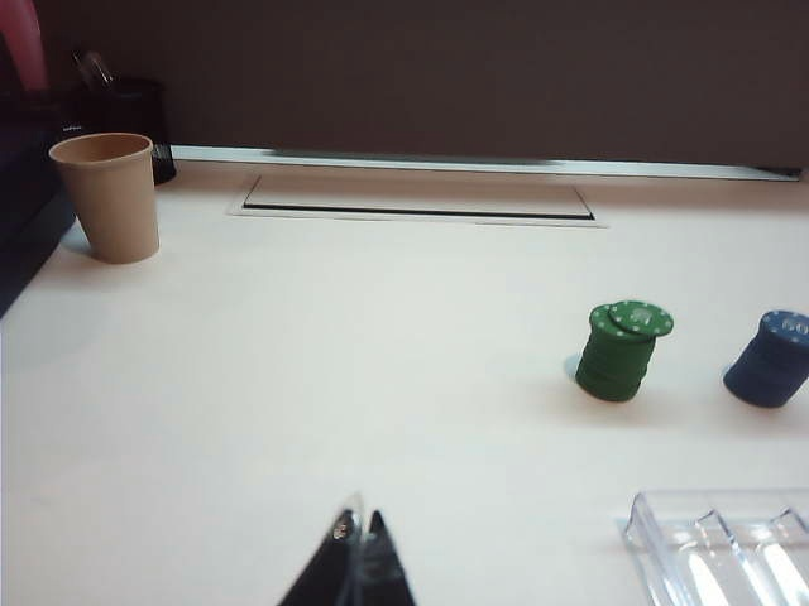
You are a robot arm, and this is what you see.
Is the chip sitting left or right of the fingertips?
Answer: right
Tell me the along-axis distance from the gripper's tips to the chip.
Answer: 24.3 cm
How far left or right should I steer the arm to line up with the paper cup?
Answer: 23.5 cm to the left
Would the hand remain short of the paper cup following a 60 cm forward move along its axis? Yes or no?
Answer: no
